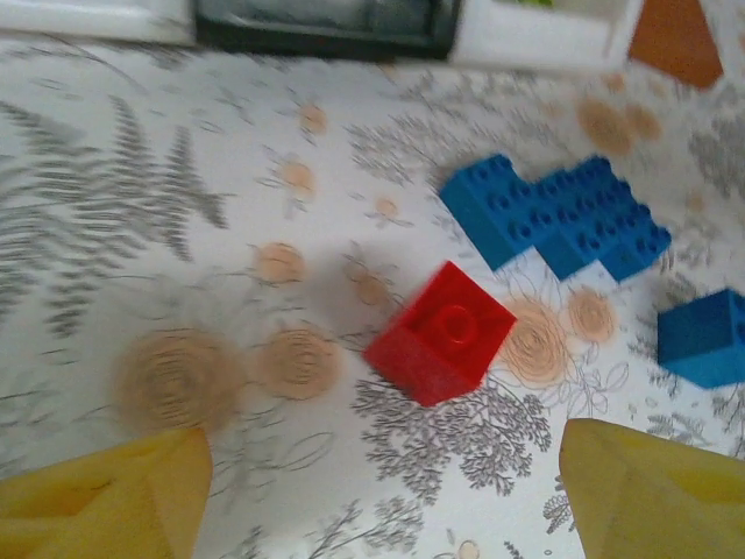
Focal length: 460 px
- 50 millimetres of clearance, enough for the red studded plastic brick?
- yes
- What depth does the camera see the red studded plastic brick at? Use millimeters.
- approx. 141 millimetres
